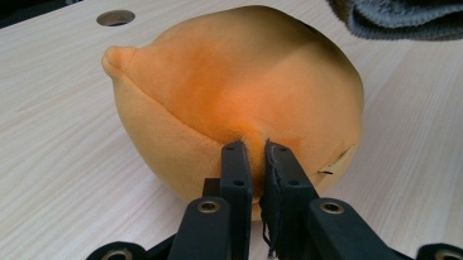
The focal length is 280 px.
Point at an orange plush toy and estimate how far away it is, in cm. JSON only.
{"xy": [242, 77], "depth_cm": 12.8}
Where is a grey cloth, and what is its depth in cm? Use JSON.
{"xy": [378, 19], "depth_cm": 12.4}
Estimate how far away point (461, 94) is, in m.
0.27
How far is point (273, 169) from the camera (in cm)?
8.7
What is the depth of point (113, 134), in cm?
22.6
